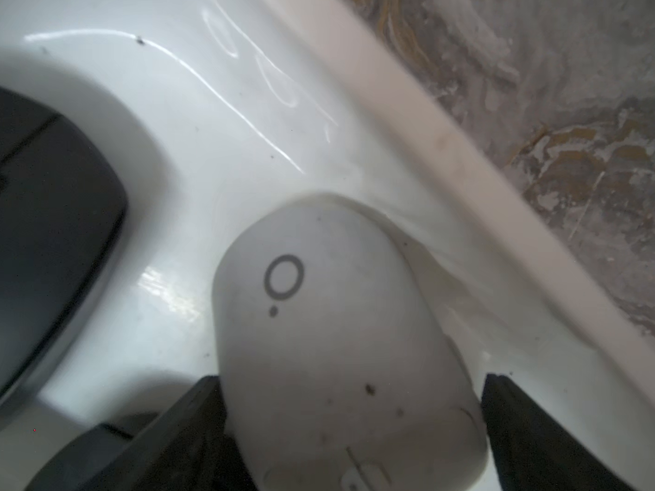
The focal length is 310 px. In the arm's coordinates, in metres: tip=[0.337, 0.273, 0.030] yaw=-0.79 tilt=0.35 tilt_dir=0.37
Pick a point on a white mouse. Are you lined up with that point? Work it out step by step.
White mouse: at (354, 405)
Spot straight below the gripper: (358, 392)
Gap right in the picture ≈ -0.004 m
Gap up in the picture ≈ 0.011 m, ignoring height (the point only appears below the landing spot because of the viewpoint)
Picture right, in the arm's axes = (cos(yaw), sin(yaw)) = (cos(-0.79), sin(-0.79)) = (0.704, -0.710)
Picture up, in the arm's axes = (-sin(yaw), cos(yaw)) = (0.710, 0.704)
Move = gap right · picture right + gap up · picture up = -0.004 · (0.704, -0.710) + 0.011 · (0.710, 0.704) = (0.005, 0.011) m
New position = tip + move = (0.337, 0.273) + (0.005, 0.011) = (0.342, 0.284) m
Length of the move = √(0.005² + 0.011²) = 0.012 m
Lined up (within 0.02 m)? 0.012 < 0.02, so yes
